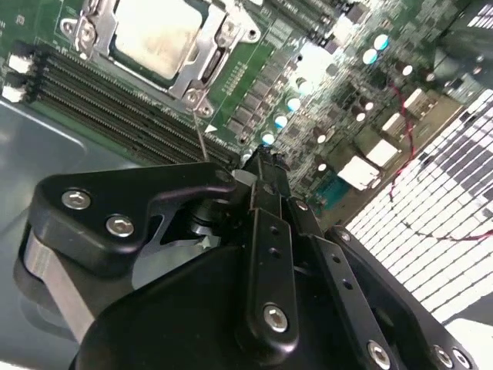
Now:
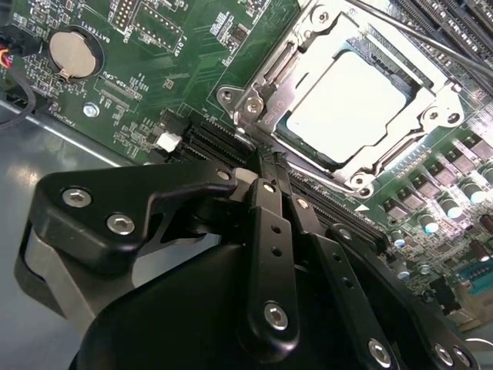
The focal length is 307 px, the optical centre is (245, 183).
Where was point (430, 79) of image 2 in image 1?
[220, 0]
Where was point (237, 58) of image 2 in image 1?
out of view
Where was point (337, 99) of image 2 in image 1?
[147, 19]
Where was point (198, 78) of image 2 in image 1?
[43, 13]
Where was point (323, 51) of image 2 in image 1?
out of view
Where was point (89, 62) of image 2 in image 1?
out of view
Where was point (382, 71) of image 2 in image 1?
out of view
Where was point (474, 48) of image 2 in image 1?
out of view
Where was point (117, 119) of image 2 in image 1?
out of view
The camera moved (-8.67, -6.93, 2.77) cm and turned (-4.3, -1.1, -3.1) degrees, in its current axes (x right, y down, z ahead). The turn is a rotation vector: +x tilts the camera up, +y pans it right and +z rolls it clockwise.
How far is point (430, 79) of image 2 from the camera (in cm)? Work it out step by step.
In image 1: (220, 0)
Lens distortion: small
Without the rotation = (220, 0) rotated by (4.3, 1.1, 3.1) degrees = (236, -34)
Parallax in x = 236 - 430 = -194 px
Pixels from centre = 236 - 245 = -9 px
Depth = (focal length * move right - pixels from centre * move ahead) / parallax = (307 * (-8.67) - (-9) * 2.77) / (-194) = (-2661.69 - (-24.93)) / (-194) = -2636.76 / (-194) = 13.6 cm
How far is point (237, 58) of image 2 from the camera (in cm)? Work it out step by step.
In image 1: out of view, so can't triangulate
Depth ~ 13.6 cm
